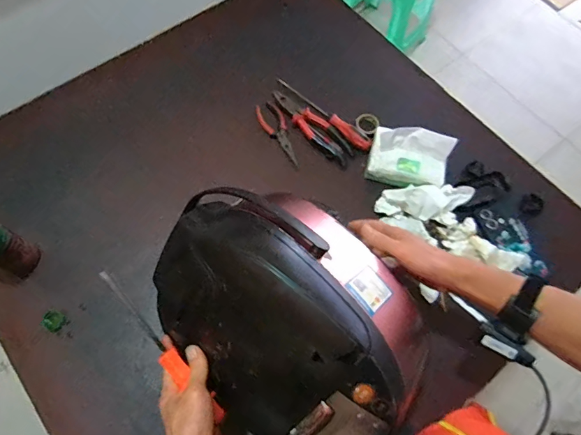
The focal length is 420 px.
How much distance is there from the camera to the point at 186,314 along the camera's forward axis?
0.497 m

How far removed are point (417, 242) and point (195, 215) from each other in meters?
0.295

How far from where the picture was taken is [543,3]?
2.047 meters

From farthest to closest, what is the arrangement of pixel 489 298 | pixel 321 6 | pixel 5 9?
pixel 5 9 → pixel 321 6 → pixel 489 298

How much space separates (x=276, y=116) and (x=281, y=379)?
0.547 meters

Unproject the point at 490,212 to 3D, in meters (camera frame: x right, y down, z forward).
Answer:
(0.376, -0.008, 0.777)

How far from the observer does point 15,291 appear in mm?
700

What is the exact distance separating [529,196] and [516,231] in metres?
0.082

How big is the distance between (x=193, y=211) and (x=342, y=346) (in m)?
0.256

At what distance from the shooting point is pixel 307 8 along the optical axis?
90.0cm

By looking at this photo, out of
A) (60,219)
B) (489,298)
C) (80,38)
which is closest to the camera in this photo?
(489,298)

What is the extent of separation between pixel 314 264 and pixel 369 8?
5.915ft

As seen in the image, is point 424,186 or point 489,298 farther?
point 424,186

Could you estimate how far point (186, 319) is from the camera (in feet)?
1.633

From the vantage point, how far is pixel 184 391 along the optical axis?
46.7 cm

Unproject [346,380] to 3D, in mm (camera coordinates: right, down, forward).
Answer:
(58, 169, 430)

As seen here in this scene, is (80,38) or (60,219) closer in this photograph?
(60,219)

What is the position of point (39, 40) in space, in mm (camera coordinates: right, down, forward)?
(-743, -526, 1237)

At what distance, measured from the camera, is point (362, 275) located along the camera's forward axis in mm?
486

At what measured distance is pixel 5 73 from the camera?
3.920 feet

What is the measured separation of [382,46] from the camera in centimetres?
91.4

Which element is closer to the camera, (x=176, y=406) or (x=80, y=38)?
(x=176, y=406)

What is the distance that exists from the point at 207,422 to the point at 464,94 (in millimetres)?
1855
